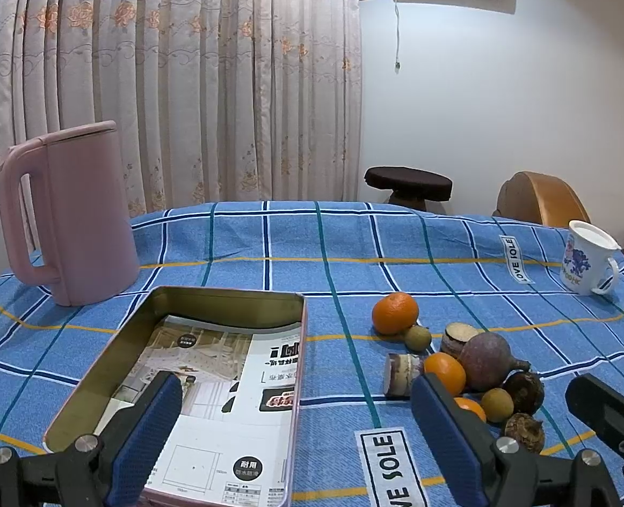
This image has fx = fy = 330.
From the lens, pixel (200, 315) is about 305 millimetres away.
As the crow flies, the fruit at (487, 360) to the pink kettle at (77, 217) is 431 millimetres.
Between the fruit at (487, 360) and the open pink tin at (232, 292), the more distant from the lens is the open pink tin.
